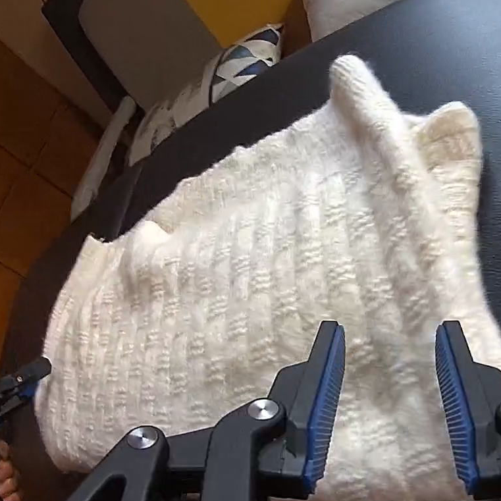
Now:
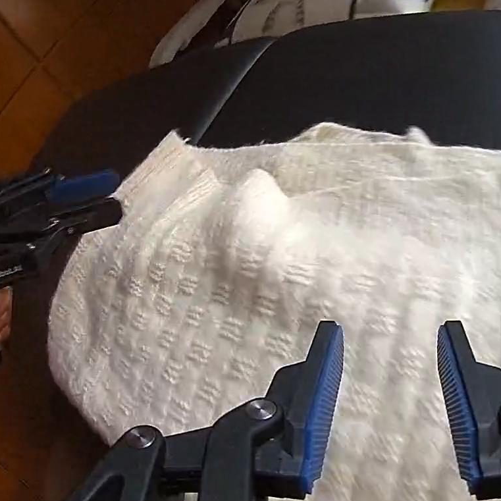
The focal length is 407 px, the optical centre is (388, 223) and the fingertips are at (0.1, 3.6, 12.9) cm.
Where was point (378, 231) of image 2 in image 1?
[220, 214]
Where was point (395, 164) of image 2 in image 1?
[226, 172]
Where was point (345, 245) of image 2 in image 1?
[200, 230]
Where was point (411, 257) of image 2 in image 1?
[238, 213]
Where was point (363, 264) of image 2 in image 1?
[210, 232]
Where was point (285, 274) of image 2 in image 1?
[164, 261]
